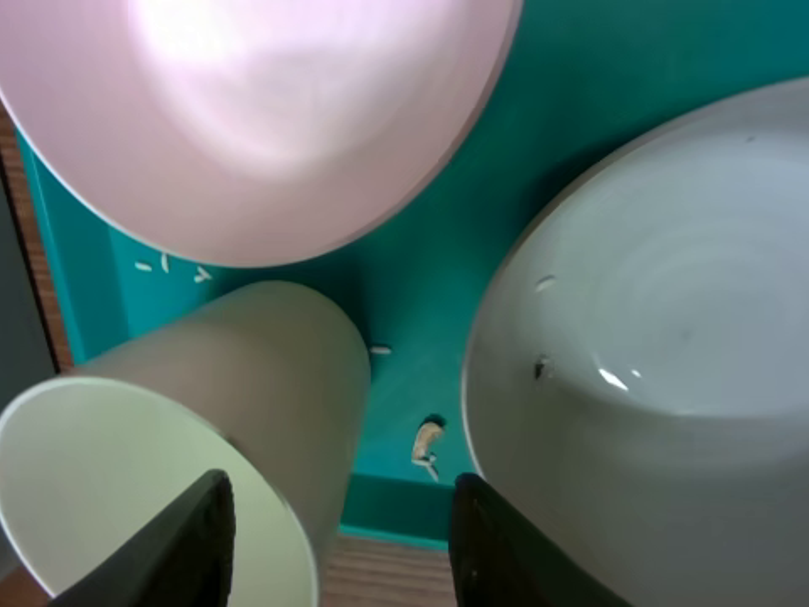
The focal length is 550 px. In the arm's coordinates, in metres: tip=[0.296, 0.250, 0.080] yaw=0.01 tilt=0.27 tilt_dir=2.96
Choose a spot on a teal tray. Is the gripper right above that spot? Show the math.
Teal tray: pixel (622, 61)
Where the gripper would land: (409, 319)
Gap right in the image ~ 0.047 m
Gap up in the image ~ 0.074 m
Image right, in the arm's axes = (cos(yaw), sin(yaw)) = (cos(0.01), sin(0.01)) = (1.000, 0.010)
Image up, in the arm's axes = (-sin(yaw), cos(yaw)) = (-0.010, 1.000)
Move = gap right * image right + gap up * image up = 0.047 * (1.000, 0.010) + 0.074 * (-0.010, 1.000) = (0.046, 0.074) m
Target = tip + move = (0.296, 0.250) + (0.046, 0.074) = (0.342, 0.324) m
Distance to move = sqrt(0.046**2 + 0.074**2) = 0.087 m
Lined up (within 0.02 m)? 0.087 >= 0.02, so no
